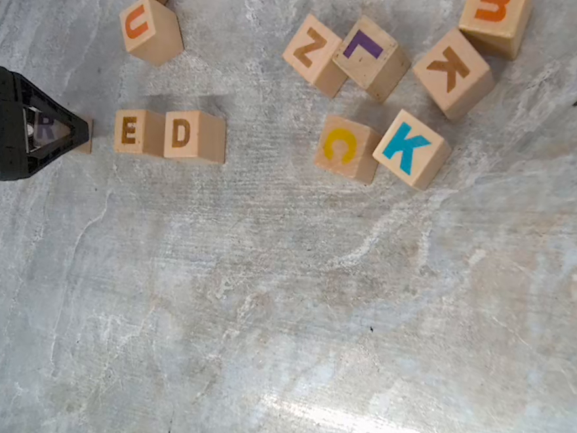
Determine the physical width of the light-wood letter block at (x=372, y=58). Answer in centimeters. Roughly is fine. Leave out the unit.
4

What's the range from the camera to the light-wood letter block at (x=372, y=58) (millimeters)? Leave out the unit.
249

